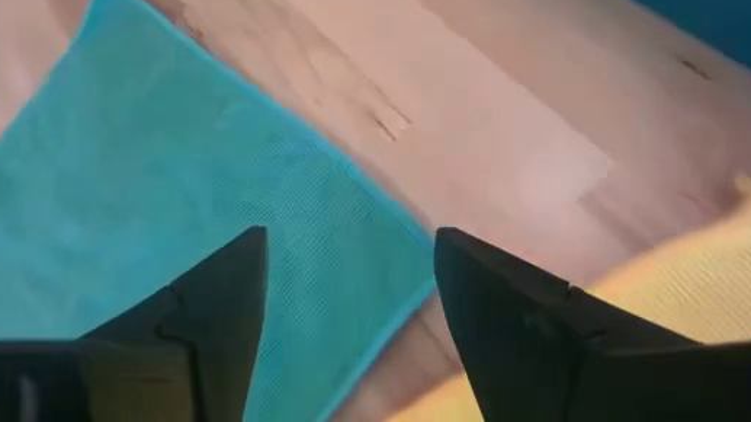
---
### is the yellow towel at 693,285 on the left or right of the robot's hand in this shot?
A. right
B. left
A. right

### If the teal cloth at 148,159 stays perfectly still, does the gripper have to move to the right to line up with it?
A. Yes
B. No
B. No

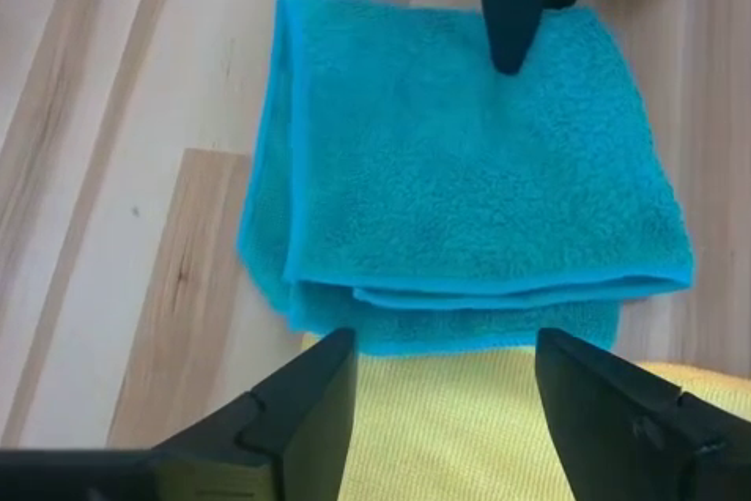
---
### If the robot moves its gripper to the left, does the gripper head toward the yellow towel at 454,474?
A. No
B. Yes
A. No

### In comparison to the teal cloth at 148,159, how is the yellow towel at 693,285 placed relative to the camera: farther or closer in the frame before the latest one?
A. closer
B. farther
A. closer

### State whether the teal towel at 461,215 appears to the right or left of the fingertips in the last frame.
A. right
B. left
A. right

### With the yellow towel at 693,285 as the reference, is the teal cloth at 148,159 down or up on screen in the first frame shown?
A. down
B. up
B. up

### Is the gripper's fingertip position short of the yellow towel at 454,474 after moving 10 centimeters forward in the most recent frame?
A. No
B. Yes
A. No

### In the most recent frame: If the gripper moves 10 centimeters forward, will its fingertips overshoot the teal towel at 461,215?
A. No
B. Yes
B. Yes

